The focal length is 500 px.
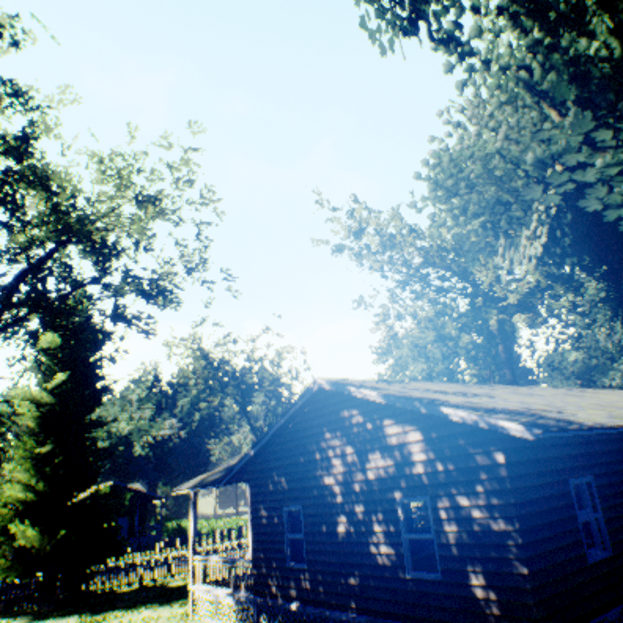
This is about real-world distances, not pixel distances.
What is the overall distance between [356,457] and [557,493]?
4.87 metres

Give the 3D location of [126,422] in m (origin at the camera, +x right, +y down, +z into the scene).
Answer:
(-25.96, 15.65, 76.18)

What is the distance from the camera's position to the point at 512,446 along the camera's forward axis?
32.0 feet

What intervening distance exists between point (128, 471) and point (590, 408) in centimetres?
7195

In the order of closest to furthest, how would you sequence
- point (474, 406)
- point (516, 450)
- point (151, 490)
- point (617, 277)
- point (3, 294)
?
1. point (516, 450)
2. point (474, 406)
3. point (3, 294)
4. point (617, 277)
5. point (151, 490)

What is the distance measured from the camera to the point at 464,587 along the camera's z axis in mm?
9945

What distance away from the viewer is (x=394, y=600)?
37.7ft

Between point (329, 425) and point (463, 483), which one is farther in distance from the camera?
point (329, 425)

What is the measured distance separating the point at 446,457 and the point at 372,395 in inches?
88.9

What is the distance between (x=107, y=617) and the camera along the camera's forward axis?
22.1 metres

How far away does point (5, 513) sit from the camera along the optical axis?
26.2 meters

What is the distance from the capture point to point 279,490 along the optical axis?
1592cm

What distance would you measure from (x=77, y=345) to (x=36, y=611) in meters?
15.8

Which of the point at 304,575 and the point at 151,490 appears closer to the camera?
the point at 304,575

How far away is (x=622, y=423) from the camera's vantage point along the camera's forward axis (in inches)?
395

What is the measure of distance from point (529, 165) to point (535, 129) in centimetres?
314

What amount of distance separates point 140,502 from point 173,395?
19.4m

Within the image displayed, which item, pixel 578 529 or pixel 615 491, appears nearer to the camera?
pixel 578 529

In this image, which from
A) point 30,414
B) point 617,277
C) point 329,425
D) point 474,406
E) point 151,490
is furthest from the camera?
point 151,490

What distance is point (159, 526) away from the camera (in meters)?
56.9

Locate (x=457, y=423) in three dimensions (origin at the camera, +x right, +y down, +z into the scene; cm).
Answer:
(311, 235, 1050)

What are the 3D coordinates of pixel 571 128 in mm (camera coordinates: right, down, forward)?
(6990, -4901, 12574)

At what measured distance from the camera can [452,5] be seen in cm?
897
